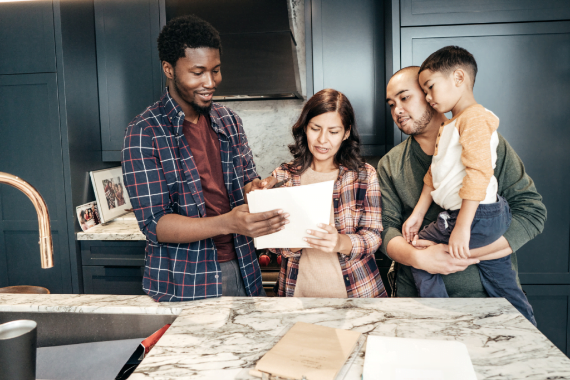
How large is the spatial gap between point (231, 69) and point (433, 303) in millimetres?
1769

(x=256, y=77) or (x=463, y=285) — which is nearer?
(x=463, y=285)

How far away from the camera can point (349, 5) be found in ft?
7.66

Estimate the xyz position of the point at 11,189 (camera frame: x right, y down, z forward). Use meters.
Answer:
(-1.68, 0.00, 2.31)

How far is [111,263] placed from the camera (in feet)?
7.57

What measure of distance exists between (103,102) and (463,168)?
231cm

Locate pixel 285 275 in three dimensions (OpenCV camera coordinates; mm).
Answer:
(3, 337, 1473)

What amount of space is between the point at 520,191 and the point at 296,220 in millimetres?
809

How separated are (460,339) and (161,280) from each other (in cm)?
87

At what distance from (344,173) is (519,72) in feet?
4.04

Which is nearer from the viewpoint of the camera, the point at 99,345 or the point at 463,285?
the point at 99,345

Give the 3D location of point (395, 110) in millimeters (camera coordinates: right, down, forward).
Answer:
(437, -313, 1480)

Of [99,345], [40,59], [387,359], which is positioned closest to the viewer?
[387,359]

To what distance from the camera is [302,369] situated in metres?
0.73

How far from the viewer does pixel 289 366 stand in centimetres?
74

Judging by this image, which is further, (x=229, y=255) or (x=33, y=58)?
(x=33, y=58)

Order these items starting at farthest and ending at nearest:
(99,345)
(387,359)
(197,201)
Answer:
(197,201)
(99,345)
(387,359)

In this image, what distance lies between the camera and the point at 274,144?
9.11 ft

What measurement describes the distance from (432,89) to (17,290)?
182cm

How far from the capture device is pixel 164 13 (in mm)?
2438

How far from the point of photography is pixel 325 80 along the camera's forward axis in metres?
2.41

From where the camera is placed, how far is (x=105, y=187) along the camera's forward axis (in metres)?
2.57

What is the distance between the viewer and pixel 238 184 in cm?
140
